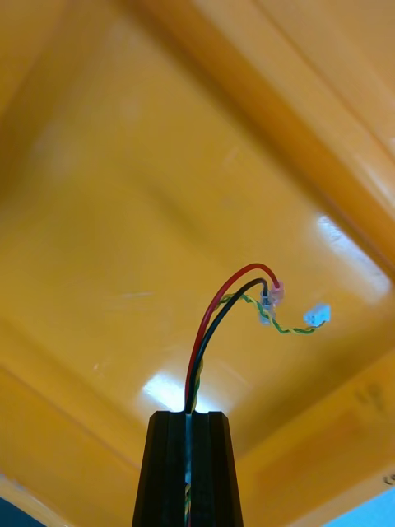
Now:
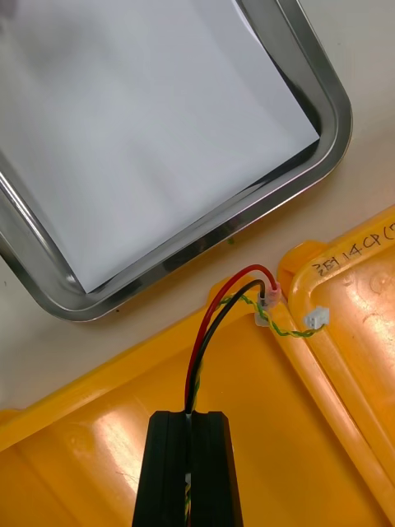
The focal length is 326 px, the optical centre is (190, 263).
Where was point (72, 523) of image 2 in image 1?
[21, 388]
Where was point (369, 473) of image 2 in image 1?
[329, 124]
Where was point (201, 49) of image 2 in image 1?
out of view
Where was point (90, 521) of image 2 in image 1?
[40, 382]
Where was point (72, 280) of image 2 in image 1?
out of view
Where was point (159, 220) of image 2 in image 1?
out of view
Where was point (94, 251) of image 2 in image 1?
out of view
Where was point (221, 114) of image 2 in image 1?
out of view
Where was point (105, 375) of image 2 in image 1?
out of view
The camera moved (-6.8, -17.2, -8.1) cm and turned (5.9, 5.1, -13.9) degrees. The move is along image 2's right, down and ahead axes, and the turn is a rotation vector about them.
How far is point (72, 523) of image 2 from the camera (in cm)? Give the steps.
Match in image 1: (21, 388)
Lens distortion: too large to triangulate
Depth ~ 32.6 cm
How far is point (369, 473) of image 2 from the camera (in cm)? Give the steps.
Match in image 1: (329, 124)
Lens distortion: small
Corrected for the turn = (329, 124) rotated by (-5.9, -5.1, 13.9) degrees = (315, 197)
Disparity in y = 197 - 473 = -276 px
Pixels from centre = 197 - 263 = -66 px
Depth = (focal length * move down - pixels from centre * move ahead) / disparity = (326 * (-17.2) - (-66) * (-8.1)) / (-276) = (-5607.2 - 534.6) / (-276) = -6141.8 / (-276) = 22.3 cm
